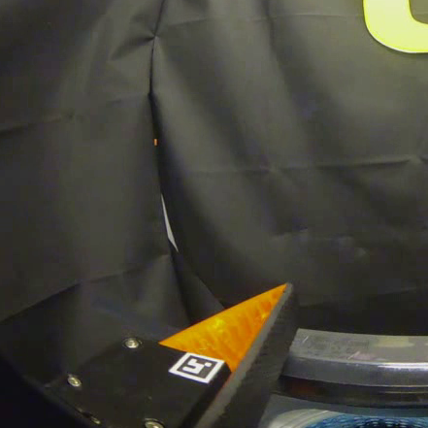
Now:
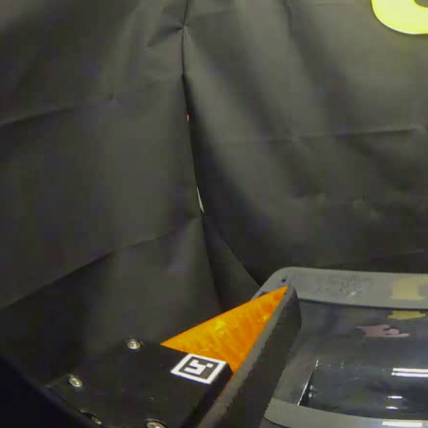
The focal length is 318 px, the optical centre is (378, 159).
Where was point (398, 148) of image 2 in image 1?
[389, 181]
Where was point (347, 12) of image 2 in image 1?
[338, 25]
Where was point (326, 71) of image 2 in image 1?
[311, 92]
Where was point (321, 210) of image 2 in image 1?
[303, 247]
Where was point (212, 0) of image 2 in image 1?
[187, 8]
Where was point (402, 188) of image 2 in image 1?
[393, 224]
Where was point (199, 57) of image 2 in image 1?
[169, 73]
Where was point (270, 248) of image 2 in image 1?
[248, 287]
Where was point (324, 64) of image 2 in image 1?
[309, 84]
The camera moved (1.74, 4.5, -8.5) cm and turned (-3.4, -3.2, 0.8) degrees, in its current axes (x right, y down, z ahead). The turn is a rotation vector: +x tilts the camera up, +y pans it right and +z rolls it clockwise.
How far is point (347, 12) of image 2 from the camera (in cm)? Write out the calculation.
Match in image 1: (338, 25)
Lens distortion: too large to triangulate
Depth ≈ 73.7 cm
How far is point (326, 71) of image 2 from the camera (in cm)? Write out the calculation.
Match in image 1: (311, 92)
Lens distortion: too large to triangulate
Depth ≈ 76.0 cm
